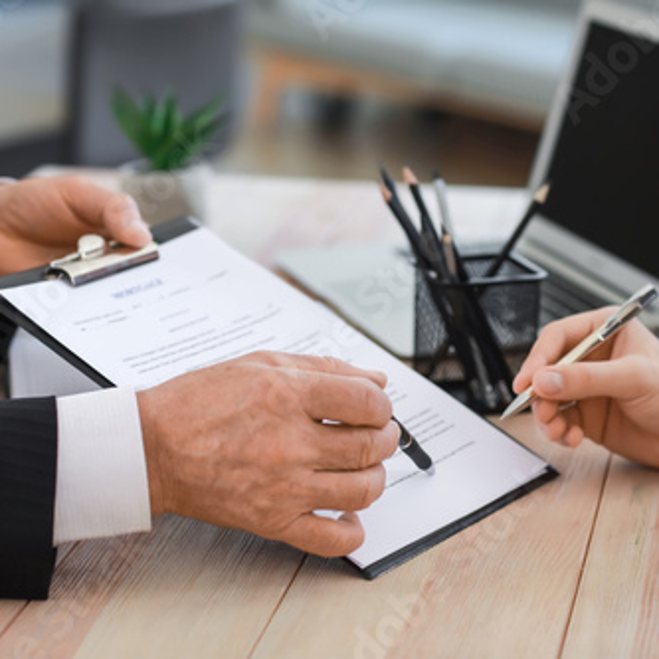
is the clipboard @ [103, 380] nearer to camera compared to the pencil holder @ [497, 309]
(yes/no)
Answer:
Yes
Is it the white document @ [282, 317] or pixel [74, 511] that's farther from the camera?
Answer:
The white document @ [282, 317]
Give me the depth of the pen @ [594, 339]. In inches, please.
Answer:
43.0 inches
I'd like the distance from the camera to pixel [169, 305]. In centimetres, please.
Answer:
111.3 centimetres
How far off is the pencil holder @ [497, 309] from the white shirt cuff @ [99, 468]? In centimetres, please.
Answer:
32.2 centimetres
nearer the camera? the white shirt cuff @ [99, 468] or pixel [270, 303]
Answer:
The white shirt cuff @ [99, 468]
